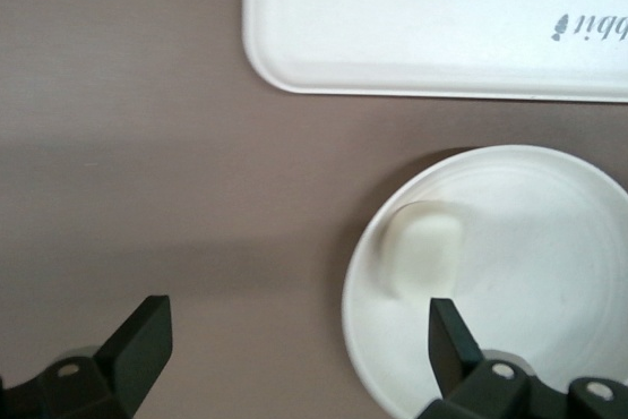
### What is the depth gap between the gripper fingertips and the bun, along the approach direction only (metres)? Answer in a sentence.
Looking down the gripper's axis, the fingertips are behind the bun by 0.121 metres.

### How far must the fingertips go to be at the plate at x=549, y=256 (metres)? Answer in a sentence.
Measured at the fingertips, my distance to the plate is 0.201 metres.

### distance left right from fingers to the bun (metres)? Answer in a sentence.
The left/right gap between the gripper fingers and the bun measures 0.074 metres to the right.

